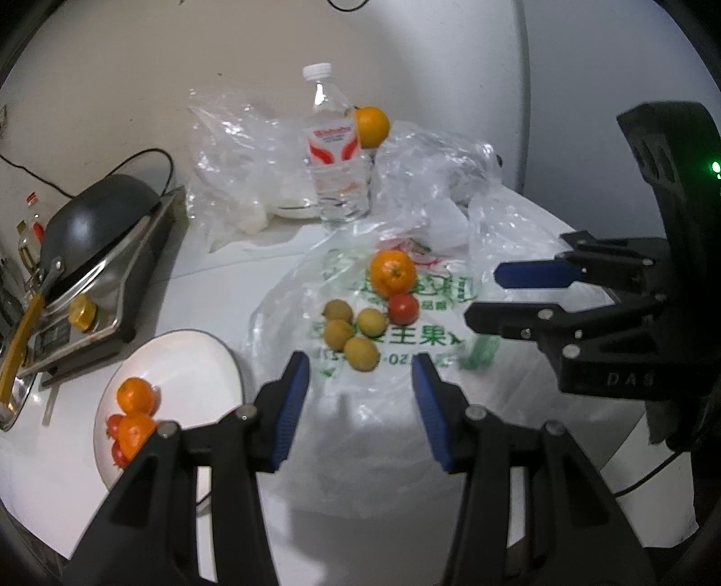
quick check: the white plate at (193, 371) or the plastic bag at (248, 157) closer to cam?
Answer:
white plate
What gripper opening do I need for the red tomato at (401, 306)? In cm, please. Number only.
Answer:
2.7
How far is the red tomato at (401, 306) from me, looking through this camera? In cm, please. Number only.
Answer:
23.1
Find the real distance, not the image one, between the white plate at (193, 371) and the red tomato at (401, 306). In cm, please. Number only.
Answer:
19.7
